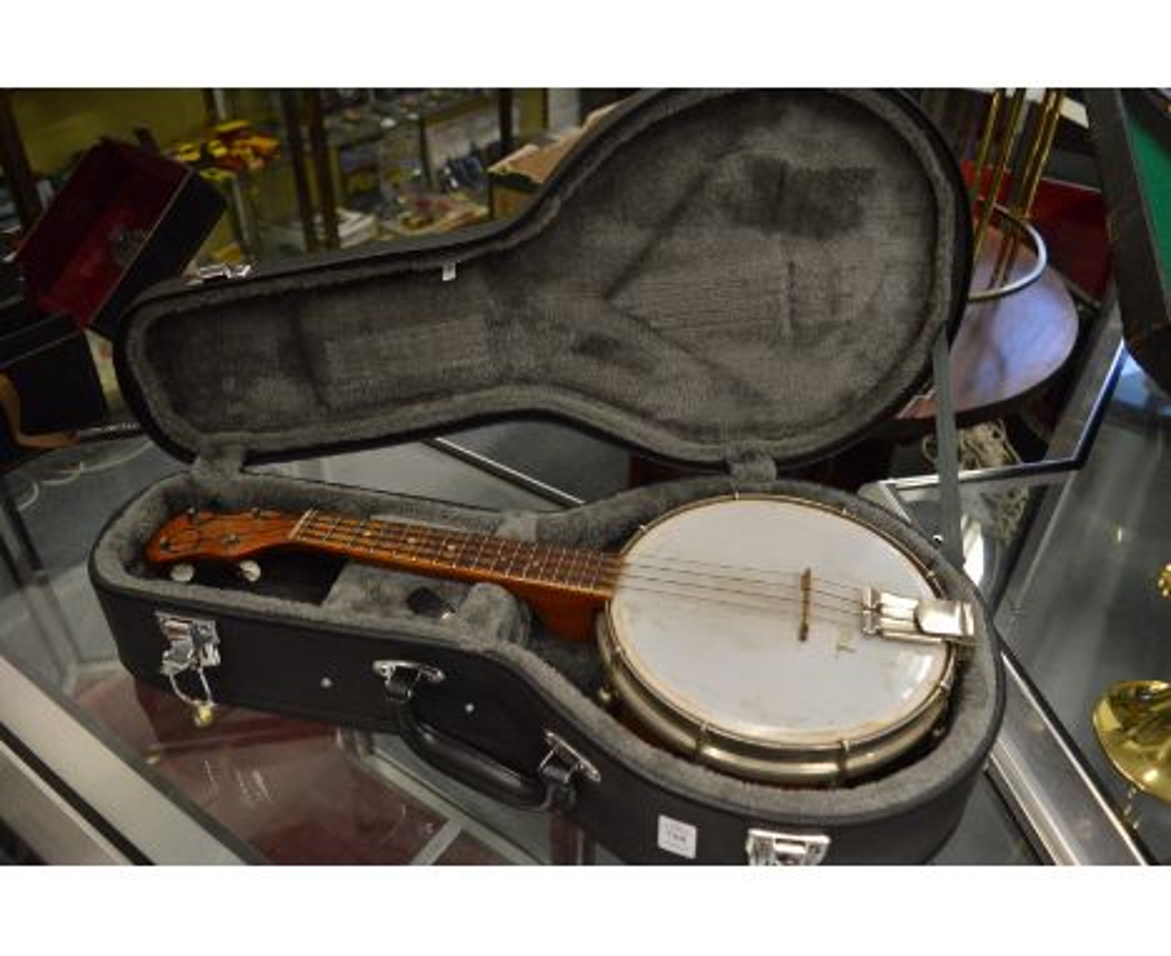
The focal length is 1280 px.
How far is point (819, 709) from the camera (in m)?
0.702
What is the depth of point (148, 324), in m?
0.832
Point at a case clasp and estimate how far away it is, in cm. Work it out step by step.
Location: (191, 659)
Edge pixels: (181, 616), (203, 724)
Span in the image = √((203 − 181)² + (724 − 616)²) = 110 px
Physical span ≈ 6.8 cm
Depth = focal length × physical span / span in the image = 1280 × 6.8 / 110 = 79.1 cm
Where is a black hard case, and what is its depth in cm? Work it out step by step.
Location: (601, 354)
Edge pixels: (121, 654), (962, 256)
Span in the image = √((962 − 121)² + (654 − 256)²) = 930 px
Physical span ≈ 60.2 cm
Depth = focal length × physical span / span in the image = 1280 × 60.2 / 930 = 82.9 cm
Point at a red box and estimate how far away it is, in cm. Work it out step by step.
Location: (116, 233)
Edge pixels: (31, 301), (193, 171)
Span in the image = √((193 − 31)² + (301 − 171)²) = 208 px
Physical span ≈ 18.9 cm
Depth = focal length × physical span / span in the image = 1280 × 18.9 / 208 = 116.3 cm
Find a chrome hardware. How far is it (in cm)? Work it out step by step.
Location: (917, 619)
Edge pixels: (864, 611), (974, 626)
Span in the image = √((974 − 864)² + (626 − 611)²) = 111 px
Physical span ≈ 6.5 cm
Depth = focal length × physical span / span in the image = 1280 × 6.5 / 111 = 75.0 cm
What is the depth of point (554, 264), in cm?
83.5
